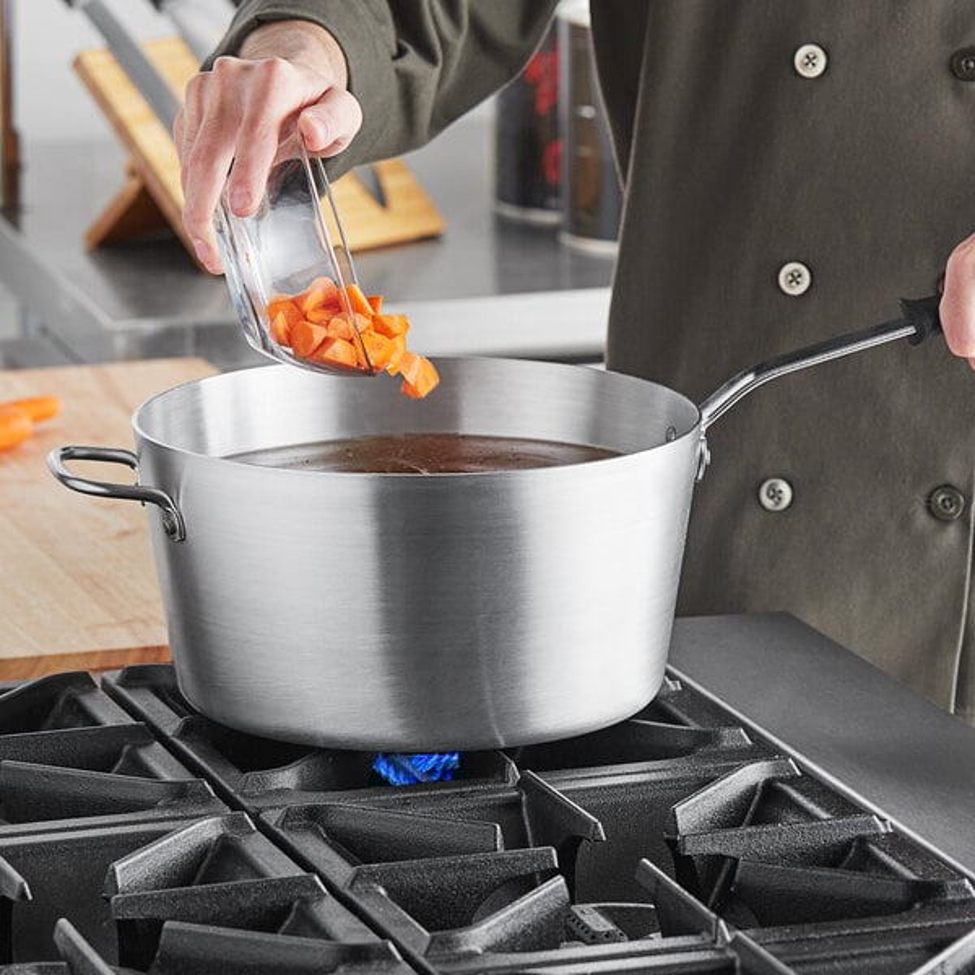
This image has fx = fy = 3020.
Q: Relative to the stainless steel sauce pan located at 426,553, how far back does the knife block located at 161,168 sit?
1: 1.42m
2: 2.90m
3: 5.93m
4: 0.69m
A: 1
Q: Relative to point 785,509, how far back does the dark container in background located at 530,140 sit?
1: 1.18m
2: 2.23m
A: 1
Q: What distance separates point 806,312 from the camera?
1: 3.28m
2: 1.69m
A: 2
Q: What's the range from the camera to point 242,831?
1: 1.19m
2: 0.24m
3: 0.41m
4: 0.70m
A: 1
